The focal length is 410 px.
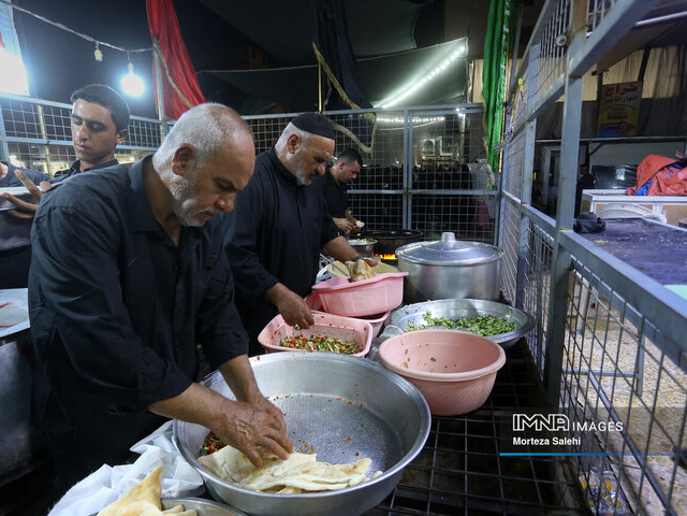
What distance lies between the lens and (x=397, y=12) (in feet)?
24.3

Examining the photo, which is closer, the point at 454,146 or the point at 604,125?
the point at 454,146

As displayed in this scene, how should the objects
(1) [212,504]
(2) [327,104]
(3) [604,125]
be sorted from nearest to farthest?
(1) [212,504] → (2) [327,104] → (3) [604,125]

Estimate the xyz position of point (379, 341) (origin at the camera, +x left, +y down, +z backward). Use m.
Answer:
(-0.18, 0.41, -2.00)

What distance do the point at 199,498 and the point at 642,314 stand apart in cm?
111

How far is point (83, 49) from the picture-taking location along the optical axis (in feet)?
24.8

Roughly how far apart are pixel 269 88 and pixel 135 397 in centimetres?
872

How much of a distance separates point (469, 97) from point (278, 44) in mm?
4339

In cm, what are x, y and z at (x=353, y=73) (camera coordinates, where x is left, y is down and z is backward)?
(-14, -261, -583)

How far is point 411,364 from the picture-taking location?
1790 millimetres

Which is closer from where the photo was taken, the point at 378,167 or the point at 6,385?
the point at 6,385

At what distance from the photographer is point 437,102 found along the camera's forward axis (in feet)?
39.4

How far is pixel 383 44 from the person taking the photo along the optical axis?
8.88 meters

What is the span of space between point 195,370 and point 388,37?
27.8 ft

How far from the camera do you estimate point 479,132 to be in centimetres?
607

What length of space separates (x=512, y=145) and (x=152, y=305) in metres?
3.41

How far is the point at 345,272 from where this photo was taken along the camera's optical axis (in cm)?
311

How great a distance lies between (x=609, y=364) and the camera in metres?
3.60

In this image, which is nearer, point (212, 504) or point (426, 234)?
point (212, 504)

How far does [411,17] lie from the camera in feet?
25.5

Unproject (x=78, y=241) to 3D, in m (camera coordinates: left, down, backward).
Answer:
(0.76, -0.05, -1.18)

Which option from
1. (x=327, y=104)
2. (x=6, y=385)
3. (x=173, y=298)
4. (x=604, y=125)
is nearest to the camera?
(x=173, y=298)

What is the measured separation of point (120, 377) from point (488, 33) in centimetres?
413
